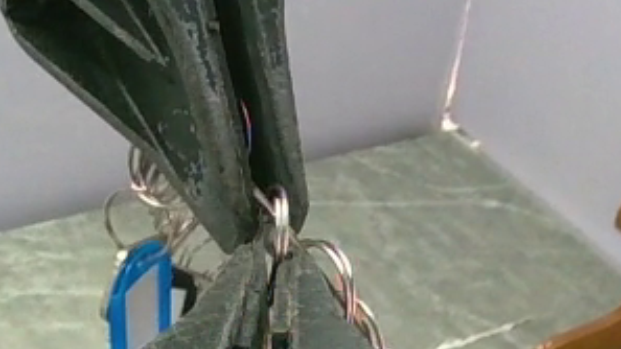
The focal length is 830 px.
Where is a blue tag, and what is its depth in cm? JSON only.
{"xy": [141, 287], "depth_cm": 18.0}
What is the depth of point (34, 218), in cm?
78.8
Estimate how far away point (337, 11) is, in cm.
83.6
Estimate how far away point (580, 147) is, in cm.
81.8
